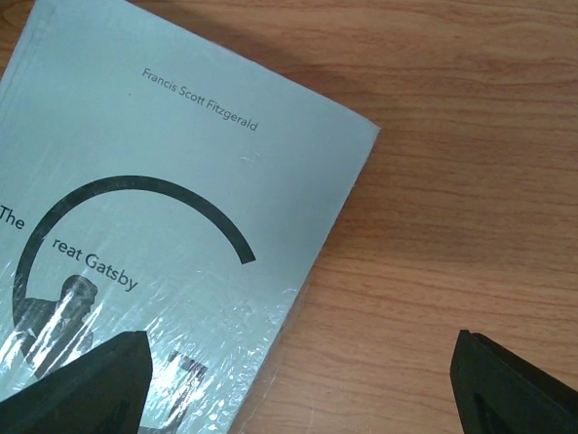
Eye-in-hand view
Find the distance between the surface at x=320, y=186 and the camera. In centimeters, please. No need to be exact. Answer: ~15 cm
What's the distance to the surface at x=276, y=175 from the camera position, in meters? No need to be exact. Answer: ~0.15 m
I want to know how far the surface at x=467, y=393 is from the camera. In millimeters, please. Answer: ~85 mm
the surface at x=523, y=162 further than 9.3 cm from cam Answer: yes
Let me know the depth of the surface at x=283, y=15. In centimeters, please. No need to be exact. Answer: ~17 cm
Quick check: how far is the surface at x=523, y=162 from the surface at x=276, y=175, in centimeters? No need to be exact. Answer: ~11 cm
